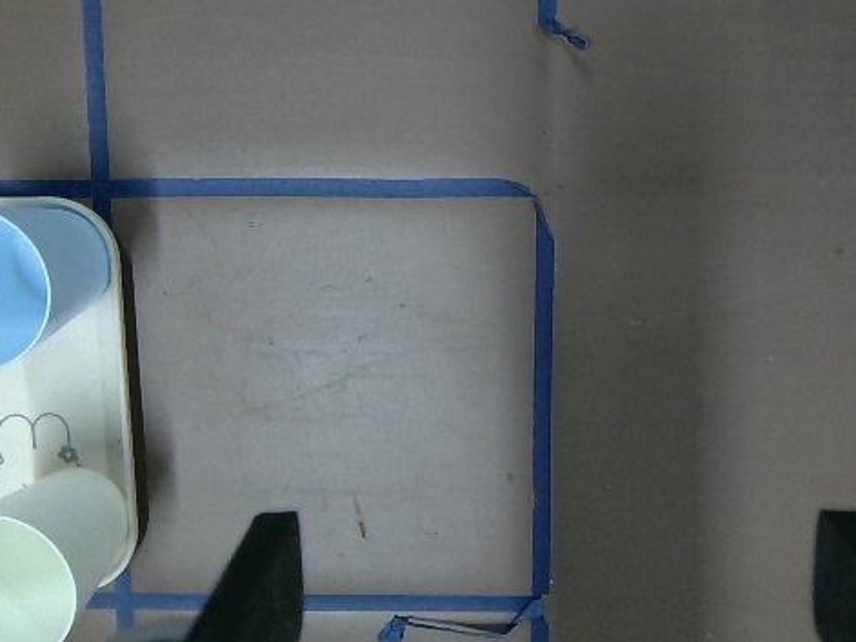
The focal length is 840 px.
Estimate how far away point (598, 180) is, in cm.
45.4
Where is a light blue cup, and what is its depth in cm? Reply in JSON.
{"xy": [6, 275], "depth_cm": 45.3}
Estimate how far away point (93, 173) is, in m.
0.46
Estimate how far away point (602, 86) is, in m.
0.45
